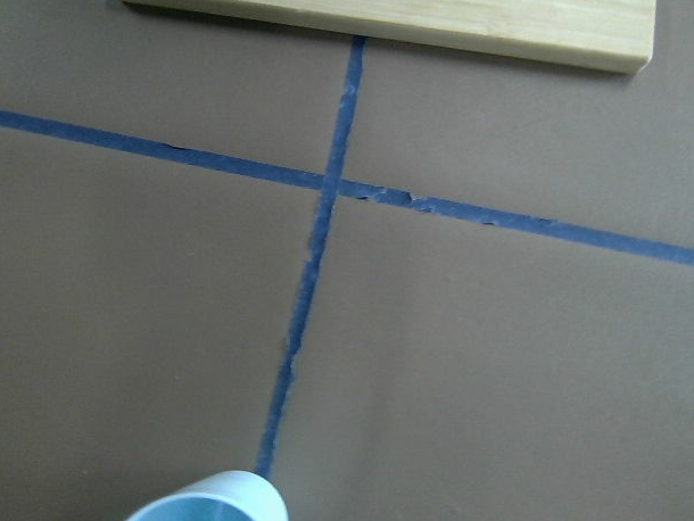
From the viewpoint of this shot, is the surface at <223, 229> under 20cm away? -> No.
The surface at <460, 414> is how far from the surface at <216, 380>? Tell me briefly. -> The estimated distance from the surface at <460, 414> to the surface at <216, 380> is 13.9cm.
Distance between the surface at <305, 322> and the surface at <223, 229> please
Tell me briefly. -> The 3D distance between the surface at <305, 322> and the surface at <223, 229> comes to 7.4cm.
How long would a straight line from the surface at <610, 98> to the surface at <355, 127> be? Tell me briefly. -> The vector from the surface at <610, 98> to the surface at <355, 127> has a length of 16.0cm.
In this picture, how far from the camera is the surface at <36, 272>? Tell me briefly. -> Along the camera's viewing axis, the surface at <36, 272> is 30.9cm out.
